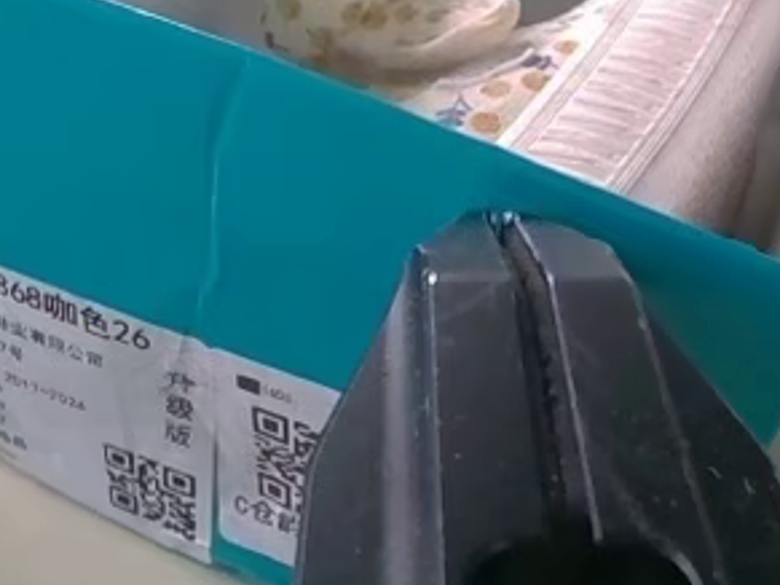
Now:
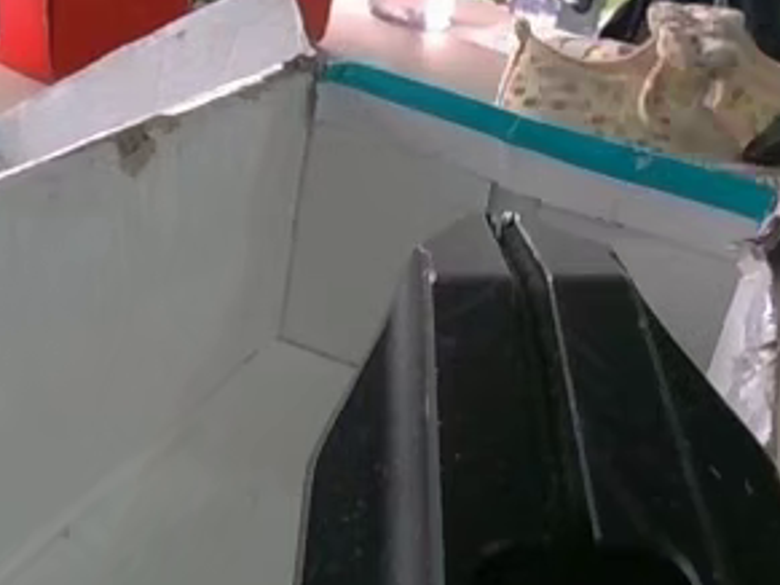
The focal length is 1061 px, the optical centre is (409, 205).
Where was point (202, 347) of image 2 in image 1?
hidden
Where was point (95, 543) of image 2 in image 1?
hidden
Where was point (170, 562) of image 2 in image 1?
hidden
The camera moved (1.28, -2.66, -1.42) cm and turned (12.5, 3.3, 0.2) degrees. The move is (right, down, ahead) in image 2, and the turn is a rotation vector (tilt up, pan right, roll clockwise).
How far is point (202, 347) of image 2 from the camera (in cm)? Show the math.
In image 1: hidden, so can't triangulate
Estimated depth ≈ 28.2 cm
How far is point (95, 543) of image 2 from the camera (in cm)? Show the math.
In image 1: hidden, so can't triangulate
Estimated depth ≈ 23.7 cm
